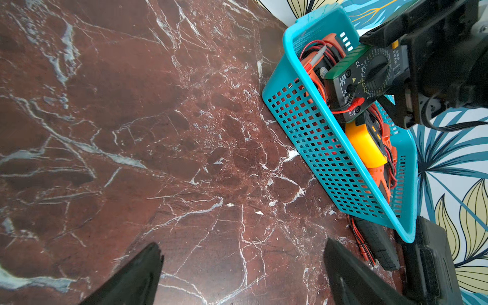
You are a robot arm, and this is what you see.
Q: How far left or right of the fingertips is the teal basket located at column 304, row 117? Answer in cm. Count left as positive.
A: -9.1
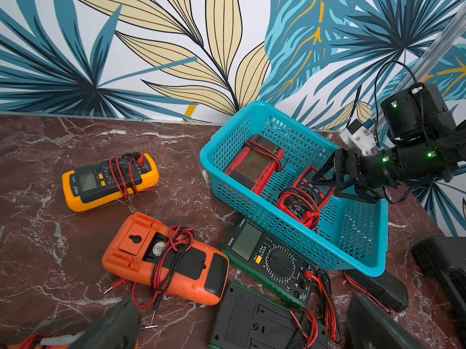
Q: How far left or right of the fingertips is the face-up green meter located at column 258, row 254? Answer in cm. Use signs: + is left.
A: -2.6
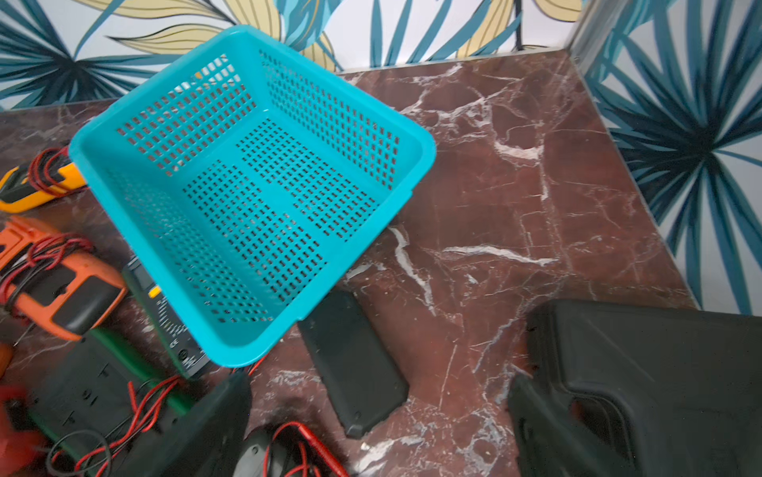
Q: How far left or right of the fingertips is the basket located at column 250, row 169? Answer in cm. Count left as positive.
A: 18.9
